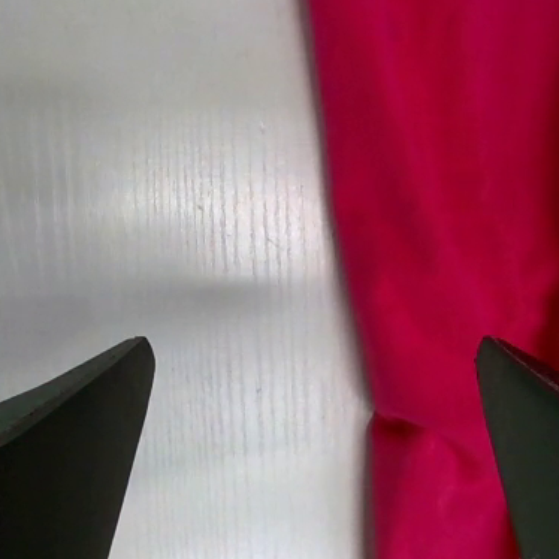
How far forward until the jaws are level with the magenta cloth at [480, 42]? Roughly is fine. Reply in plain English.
139 millimeters.
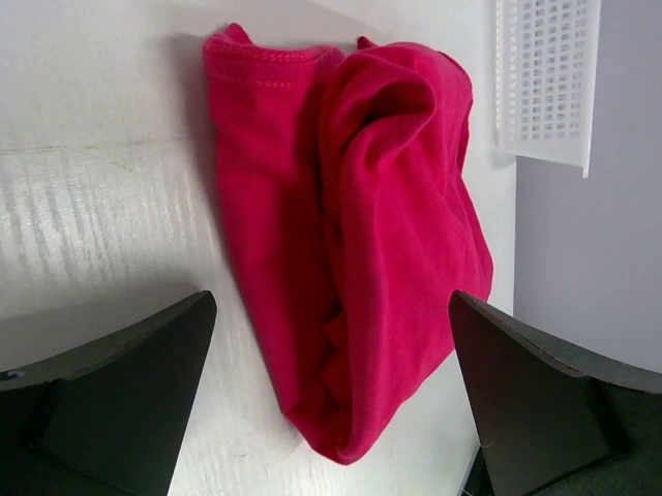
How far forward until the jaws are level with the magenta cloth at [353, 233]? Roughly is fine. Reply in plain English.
23 millimeters.
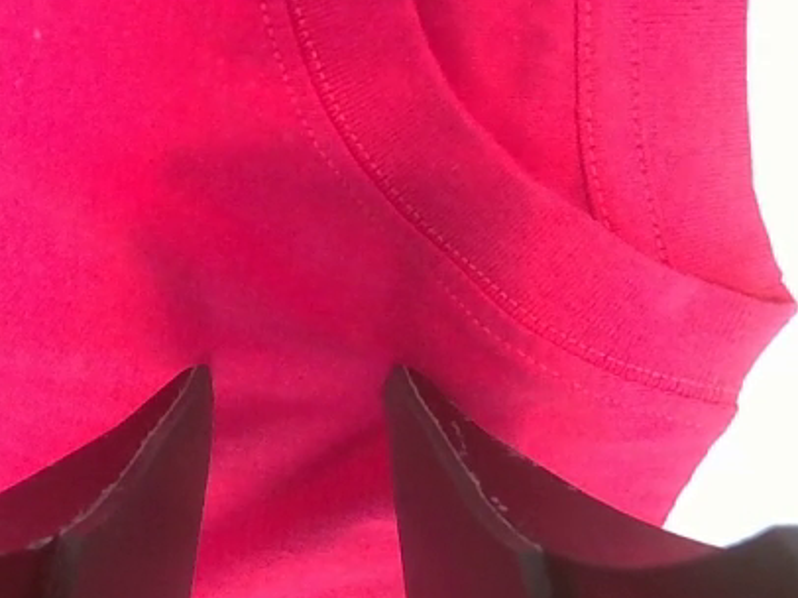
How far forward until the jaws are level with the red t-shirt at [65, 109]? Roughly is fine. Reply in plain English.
31 millimeters.
